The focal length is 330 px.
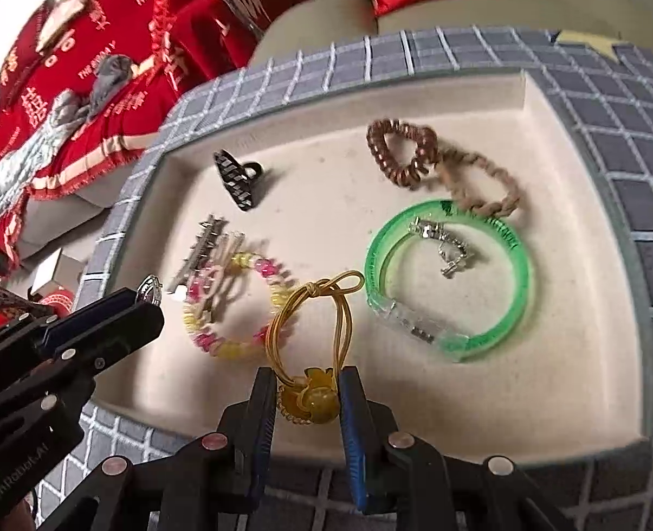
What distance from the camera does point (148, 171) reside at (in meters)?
0.320

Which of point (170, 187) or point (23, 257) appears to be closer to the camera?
point (170, 187)

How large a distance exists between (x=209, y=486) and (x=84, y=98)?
1.907 metres

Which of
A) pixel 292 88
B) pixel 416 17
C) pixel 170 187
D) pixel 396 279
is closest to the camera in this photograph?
pixel 396 279

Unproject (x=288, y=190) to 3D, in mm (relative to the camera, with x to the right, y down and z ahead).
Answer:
(-25, -50, 217)

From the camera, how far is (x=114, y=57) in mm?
1054

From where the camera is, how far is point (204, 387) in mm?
168

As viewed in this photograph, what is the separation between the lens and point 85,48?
1047 millimetres

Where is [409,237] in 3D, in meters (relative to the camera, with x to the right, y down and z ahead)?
(0.043, -0.014, 0.167)

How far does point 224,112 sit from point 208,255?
20.4 cm

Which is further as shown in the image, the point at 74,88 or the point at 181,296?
the point at 74,88

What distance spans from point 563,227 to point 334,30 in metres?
0.570

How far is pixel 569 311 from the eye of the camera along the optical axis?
12.2 cm

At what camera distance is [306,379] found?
0.428 feet

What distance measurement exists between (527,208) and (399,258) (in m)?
0.077

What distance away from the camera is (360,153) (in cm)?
21.0

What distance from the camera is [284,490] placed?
0.129 metres
